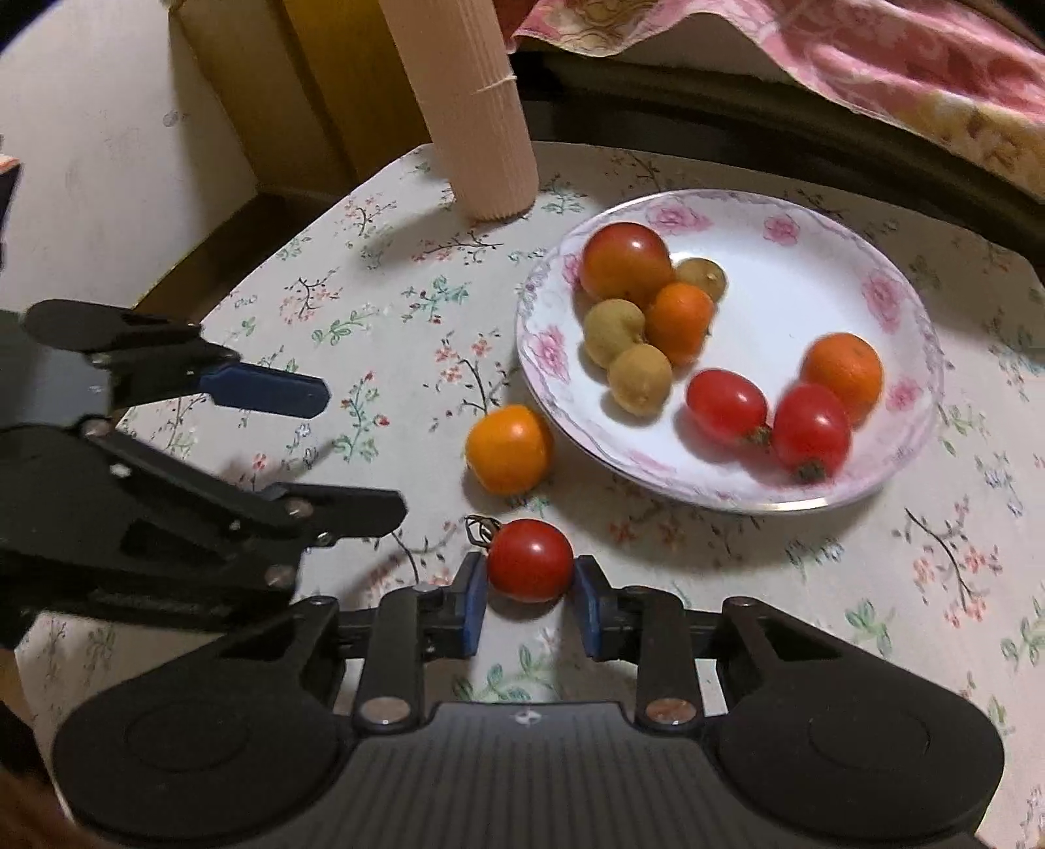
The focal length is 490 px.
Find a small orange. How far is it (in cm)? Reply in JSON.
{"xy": [680, 313], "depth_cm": 17.8}
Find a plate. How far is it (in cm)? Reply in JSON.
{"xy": [803, 278], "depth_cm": 20.2}
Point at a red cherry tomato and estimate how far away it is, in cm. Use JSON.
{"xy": [810, 422], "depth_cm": 13.7}
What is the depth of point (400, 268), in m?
0.28
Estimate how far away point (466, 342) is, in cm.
23.9
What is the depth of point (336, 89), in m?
0.50
